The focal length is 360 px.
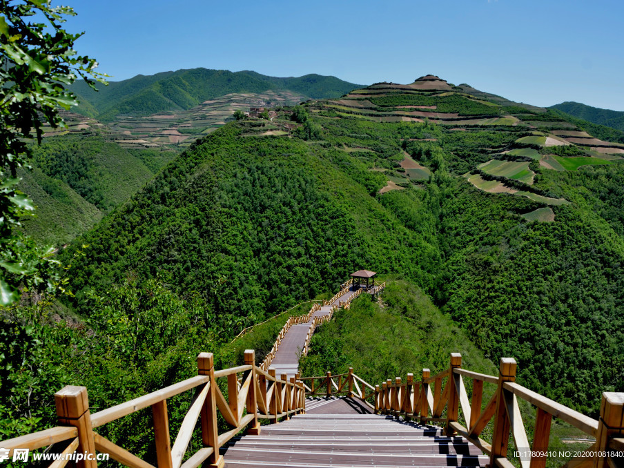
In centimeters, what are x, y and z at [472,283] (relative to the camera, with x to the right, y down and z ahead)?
(1712, 525, 3783)

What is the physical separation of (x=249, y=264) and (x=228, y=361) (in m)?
23.1

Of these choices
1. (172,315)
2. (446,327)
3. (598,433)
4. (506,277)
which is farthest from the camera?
(506,277)

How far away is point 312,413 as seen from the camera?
936 centimetres

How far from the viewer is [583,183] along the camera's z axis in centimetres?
4600

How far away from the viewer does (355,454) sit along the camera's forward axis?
12.2ft

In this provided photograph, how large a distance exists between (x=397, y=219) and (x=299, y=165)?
14.7 metres

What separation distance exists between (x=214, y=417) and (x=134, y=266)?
3518 centimetres

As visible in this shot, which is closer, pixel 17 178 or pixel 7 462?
pixel 17 178

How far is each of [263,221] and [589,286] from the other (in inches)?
1264

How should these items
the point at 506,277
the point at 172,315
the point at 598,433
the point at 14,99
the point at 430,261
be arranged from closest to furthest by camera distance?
1. the point at 598,433
2. the point at 14,99
3. the point at 172,315
4. the point at 506,277
5. the point at 430,261

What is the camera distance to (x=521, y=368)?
1147 inches

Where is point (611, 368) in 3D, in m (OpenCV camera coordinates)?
(24.52, 11.02, 28.85)

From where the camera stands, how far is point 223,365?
11103mm

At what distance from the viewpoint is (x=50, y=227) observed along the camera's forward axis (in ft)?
180

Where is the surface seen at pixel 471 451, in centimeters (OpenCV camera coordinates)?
(167, 227, 370)

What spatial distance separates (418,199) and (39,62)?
175ft

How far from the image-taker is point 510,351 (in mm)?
29895

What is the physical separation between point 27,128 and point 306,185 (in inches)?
1570

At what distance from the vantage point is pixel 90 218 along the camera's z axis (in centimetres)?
6847

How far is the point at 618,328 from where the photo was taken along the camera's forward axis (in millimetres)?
30693

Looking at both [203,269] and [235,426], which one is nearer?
[235,426]

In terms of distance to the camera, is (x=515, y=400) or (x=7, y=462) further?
(x=7, y=462)
